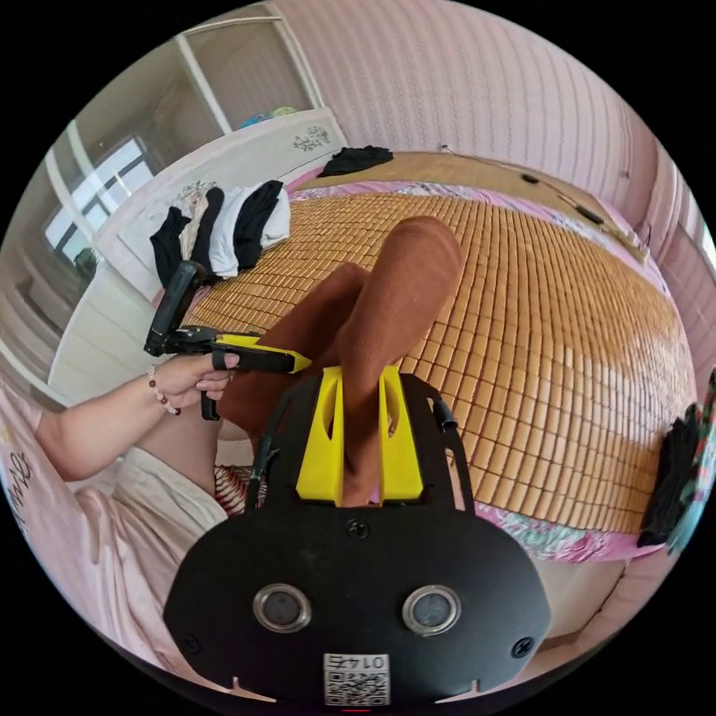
Looking at point 318,266 and point 491,357, the one further back is point 318,266.
The front-to-back separation from point 543,405 back to point 225,501 is 4.6 centimeters.
The distance from the camera to point 335,235 is 58.6 centimeters.
The camera sees point 202,233 at a depth of 47.9 centimeters.
Between point 543,405 and point 318,266, the distance is 58.2 centimeters.
The actual distance between point 438,462 and point 491,357 is close to 31.3 centimeters.
Taking depth into account, point 335,235 and point 202,233 are 43.8 centimeters apart.
Looking through the camera, point 438,462 is about 6.6 centimeters away.
